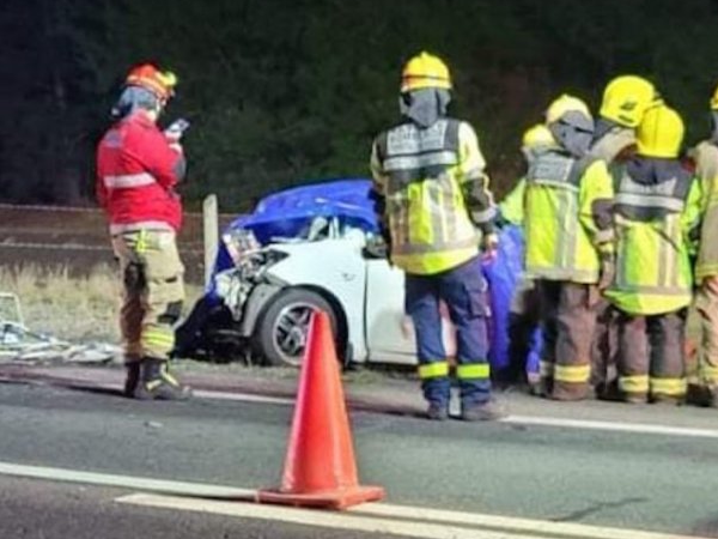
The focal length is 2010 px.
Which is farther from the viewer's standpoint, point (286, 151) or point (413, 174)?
point (286, 151)

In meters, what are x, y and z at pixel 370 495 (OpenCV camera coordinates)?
(0.05, 0.93, 8.28)

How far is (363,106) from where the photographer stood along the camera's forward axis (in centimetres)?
3835

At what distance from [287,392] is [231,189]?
2888cm

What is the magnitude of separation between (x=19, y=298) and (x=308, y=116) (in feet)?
67.0

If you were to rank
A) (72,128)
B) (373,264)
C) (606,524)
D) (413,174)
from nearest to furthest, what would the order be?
1. (606,524)
2. (413,174)
3. (373,264)
4. (72,128)

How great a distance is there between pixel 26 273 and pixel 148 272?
1330cm

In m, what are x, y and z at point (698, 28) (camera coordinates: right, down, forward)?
(5.65, -4.01, 33.58)

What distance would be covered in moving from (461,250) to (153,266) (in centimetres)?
195

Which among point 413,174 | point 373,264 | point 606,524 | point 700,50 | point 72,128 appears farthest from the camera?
point 72,128

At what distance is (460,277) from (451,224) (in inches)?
11.2

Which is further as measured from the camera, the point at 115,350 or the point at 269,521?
the point at 115,350

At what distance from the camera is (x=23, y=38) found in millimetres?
50519

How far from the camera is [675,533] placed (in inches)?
303

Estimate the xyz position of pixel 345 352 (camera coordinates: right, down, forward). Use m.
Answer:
(-0.09, 0.55, 13.41)

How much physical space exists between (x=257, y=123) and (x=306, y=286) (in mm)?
27688

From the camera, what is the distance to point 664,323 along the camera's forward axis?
11.5m

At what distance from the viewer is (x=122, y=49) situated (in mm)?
43976

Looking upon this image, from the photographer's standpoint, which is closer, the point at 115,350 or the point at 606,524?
the point at 606,524

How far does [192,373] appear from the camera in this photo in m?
13.1

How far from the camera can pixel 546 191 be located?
38.3 ft

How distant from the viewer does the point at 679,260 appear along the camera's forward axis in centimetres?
1147

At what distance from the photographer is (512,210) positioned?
39.7 feet
